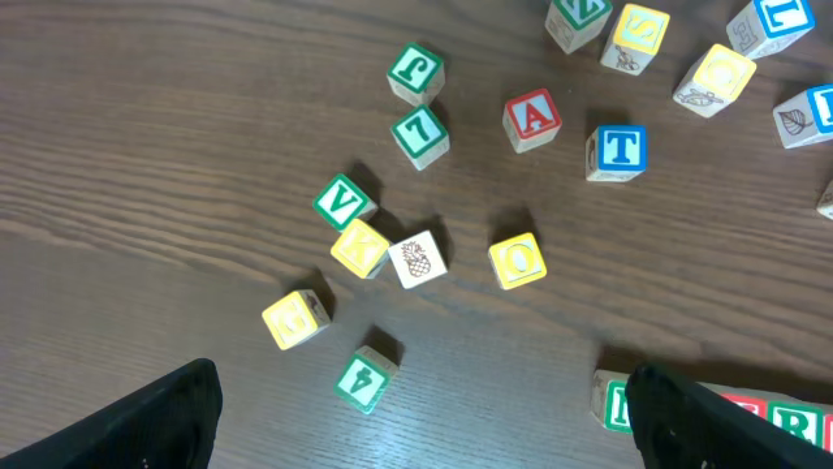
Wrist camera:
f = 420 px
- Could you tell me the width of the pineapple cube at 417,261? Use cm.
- Around 3.2 cm.
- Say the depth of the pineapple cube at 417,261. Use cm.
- Around 27.9 cm.
